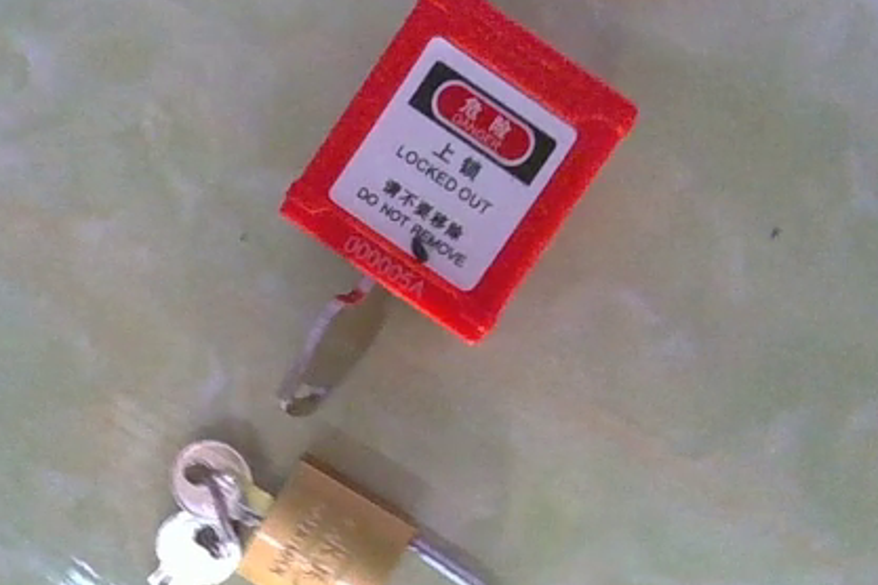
### Along the image's horizontal, which way should someone push the label at (462, 154) to move it toward the small brass padlock at (325, 546), right or left?
left

### To carry something from the small brass padlock at (325, 546) over to the label at (462, 154), which direction in the camera image does the arm travel, left or right?
right

### Sweeping your gaze up the frame from its lower edge, which would you notice first, the label at (462, 154) or the small brass padlock at (325, 546)?
the small brass padlock

